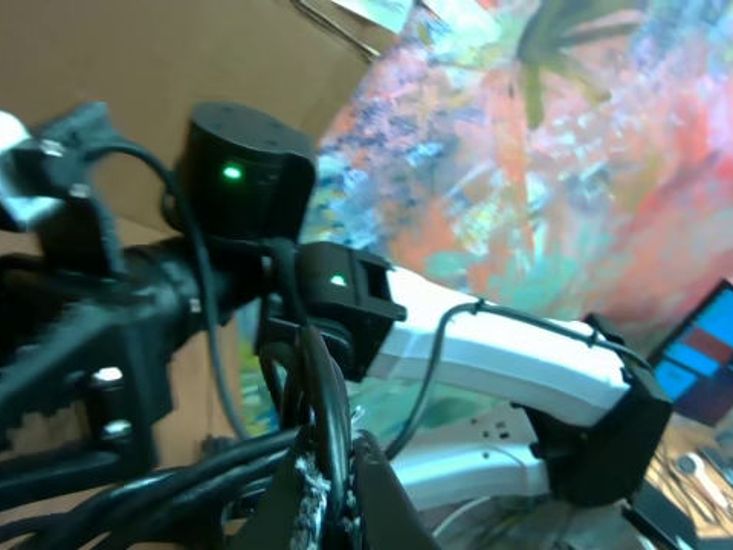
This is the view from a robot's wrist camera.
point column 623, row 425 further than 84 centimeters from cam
no
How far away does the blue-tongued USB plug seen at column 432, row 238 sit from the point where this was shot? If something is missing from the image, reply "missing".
missing
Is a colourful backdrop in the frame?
yes
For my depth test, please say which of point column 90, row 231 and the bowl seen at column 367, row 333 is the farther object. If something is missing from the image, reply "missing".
missing
